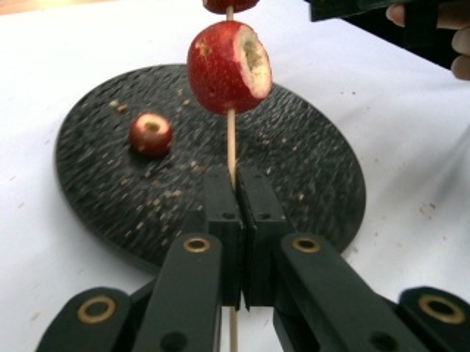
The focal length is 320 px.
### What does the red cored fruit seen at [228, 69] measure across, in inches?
0.9 inches or so.

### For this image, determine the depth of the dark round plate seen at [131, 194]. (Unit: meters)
Roughly 0.192 meters from the viewpoint.

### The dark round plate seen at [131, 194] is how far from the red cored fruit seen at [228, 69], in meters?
0.122 meters or so.

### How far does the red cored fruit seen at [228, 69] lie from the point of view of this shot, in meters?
That's 0.088 meters.

